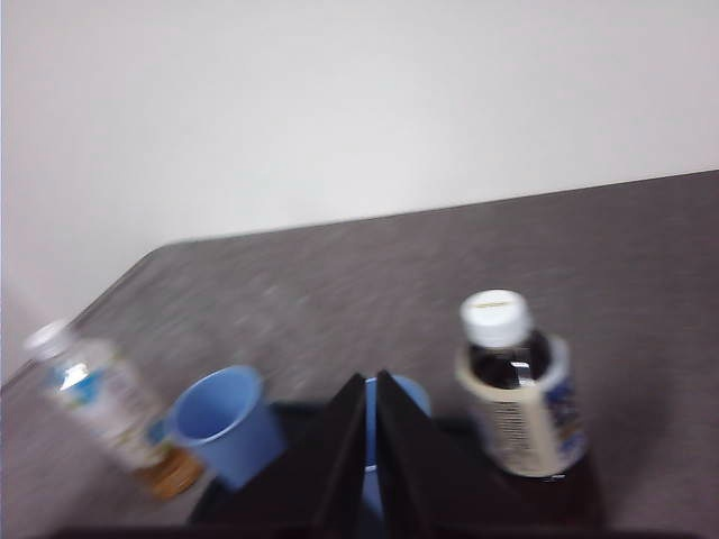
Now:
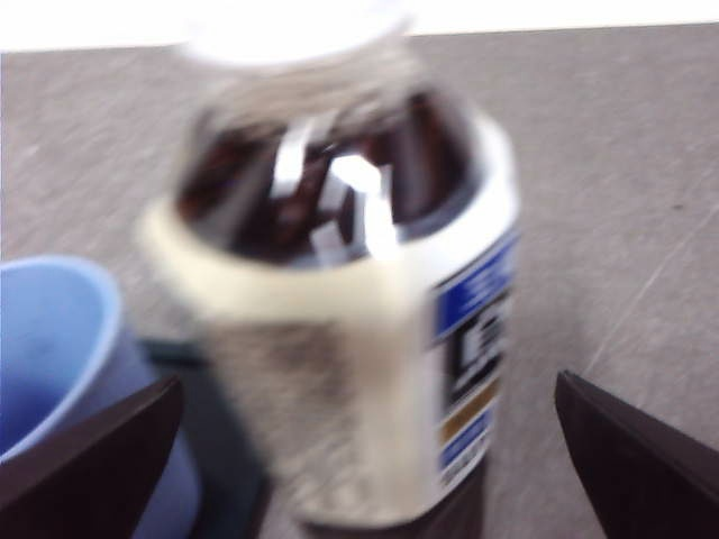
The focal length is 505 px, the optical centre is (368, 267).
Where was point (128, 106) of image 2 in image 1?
[353, 265]
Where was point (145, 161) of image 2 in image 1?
[373, 304]
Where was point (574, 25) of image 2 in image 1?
[669, 172]
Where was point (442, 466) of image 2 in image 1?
[559, 453]
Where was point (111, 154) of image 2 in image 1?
[351, 301]
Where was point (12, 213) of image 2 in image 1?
[304, 344]
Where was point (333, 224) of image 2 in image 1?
[517, 379]
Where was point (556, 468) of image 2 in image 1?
[648, 488]
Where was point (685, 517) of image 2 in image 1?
on the gripper
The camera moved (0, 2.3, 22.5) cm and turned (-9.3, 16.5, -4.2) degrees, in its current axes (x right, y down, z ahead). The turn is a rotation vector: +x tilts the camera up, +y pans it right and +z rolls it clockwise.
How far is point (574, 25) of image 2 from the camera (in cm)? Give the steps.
In image 1: (669, 172)
Lens distortion: small
Without the rotation = (669, 172) rotated by (9.3, -16.5, 4.2) degrees = (512, 116)
Disparity in y = 116 - 25 = 91 px
Pixels from centre = 116 - 267 = -151 px
Depth = (focal length · move down - pixels from centre · move ahead) / disparity = (505 · 2.3 - (-151) · 22.5) / 91 = (1161.5 - (-3397.5)) / 91 = 4559 / 91 = 50.1 cm
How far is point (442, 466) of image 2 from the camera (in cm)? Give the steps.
In image 1: (559, 453)
Lens distortion: small
Without the rotation = (559, 453) rotated by (9.3, -16.5, 4.2) degrees = (391, 363)
Disparity in y = 363 - 466 = -103 px
Pixels from centre = 363 - 267 = 96 px
Depth = (focal length · move down - pixels from centre · move ahead) / disparity = (505 · 2.3 - 96 · 22.5) / (-103) = (1161.5 - 2160) / (-103) = -998.5 / (-103) = 9.7 cm
